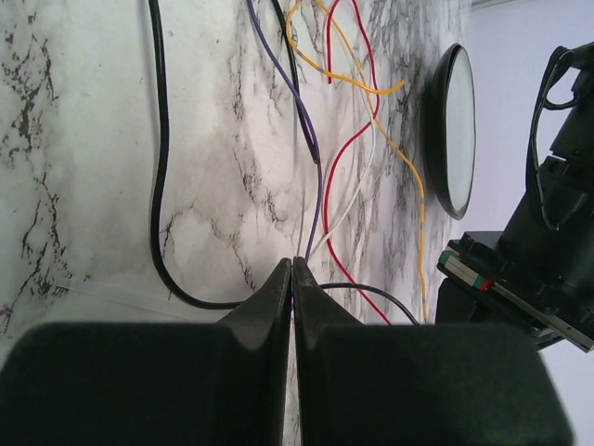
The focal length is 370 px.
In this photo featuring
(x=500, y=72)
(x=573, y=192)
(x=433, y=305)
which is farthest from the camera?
(x=500, y=72)

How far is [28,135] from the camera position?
0.089m

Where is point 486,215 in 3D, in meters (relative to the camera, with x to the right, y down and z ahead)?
(0.316, -0.017, 0.610)

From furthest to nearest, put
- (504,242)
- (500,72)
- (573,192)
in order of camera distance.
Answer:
1. (500,72)
2. (504,242)
3. (573,192)

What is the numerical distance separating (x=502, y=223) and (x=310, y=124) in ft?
1.705

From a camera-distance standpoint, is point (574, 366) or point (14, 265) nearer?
point (14, 265)

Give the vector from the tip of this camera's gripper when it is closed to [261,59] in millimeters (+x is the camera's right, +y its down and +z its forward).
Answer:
(-11, -92, 15)

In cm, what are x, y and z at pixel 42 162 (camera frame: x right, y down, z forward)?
(-6.5, -1.6, 9.2)

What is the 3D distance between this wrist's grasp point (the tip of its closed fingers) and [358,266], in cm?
12.2

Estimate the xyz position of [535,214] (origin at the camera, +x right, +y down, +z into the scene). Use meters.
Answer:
(0.122, -0.006, 0.187)

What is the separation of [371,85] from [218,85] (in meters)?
0.162

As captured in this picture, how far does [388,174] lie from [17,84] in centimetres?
26.2

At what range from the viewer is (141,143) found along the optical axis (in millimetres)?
115

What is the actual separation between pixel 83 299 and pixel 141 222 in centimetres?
2.8

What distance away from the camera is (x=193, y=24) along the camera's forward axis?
13.1 cm

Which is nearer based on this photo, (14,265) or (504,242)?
(14,265)

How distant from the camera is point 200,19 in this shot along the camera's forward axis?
5.26 inches

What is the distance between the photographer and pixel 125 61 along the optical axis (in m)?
0.110

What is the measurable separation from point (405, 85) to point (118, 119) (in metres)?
0.293

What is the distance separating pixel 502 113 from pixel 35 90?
2.291ft

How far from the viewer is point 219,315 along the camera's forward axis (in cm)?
14.6

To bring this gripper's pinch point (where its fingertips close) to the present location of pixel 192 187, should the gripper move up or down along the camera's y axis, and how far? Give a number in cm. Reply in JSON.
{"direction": "up", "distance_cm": 3.2}

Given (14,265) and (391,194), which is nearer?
(14,265)

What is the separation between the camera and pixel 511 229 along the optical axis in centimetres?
20.4

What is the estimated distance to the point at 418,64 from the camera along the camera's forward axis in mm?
374

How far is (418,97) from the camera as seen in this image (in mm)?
374

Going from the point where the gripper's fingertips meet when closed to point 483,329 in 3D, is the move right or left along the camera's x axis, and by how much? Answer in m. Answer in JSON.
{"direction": "right", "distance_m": 0.023}
